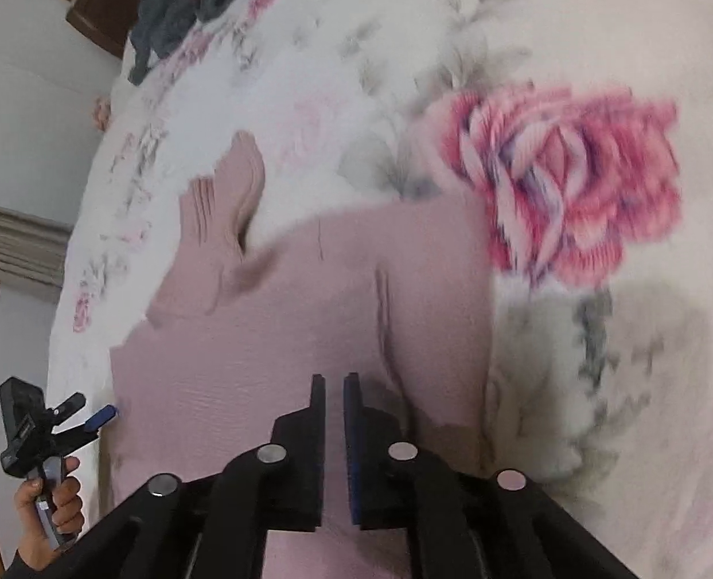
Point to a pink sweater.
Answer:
(307, 339)

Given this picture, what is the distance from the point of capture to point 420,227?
5.67 inches

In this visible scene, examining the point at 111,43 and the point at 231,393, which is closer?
the point at 231,393

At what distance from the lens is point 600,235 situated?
9.7cm

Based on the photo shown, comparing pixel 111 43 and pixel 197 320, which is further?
pixel 111 43

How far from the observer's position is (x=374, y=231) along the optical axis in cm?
15.9

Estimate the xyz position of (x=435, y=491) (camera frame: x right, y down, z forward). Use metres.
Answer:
(0.018, 0.044, 0.067)

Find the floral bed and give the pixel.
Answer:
(589, 16)

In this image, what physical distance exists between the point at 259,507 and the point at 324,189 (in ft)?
0.556

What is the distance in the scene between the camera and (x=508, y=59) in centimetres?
13.4

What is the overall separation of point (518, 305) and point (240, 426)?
6.86 inches

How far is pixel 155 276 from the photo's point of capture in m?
0.385

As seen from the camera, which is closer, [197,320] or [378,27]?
[378,27]

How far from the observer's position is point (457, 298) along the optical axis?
0.127 meters

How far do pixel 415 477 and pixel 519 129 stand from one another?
132 millimetres

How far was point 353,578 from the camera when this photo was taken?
122 millimetres

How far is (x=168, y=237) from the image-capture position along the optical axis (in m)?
0.386

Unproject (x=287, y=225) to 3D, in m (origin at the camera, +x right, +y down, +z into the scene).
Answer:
(-0.042, -0.040, 0.212)

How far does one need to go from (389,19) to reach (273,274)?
0.204 meters
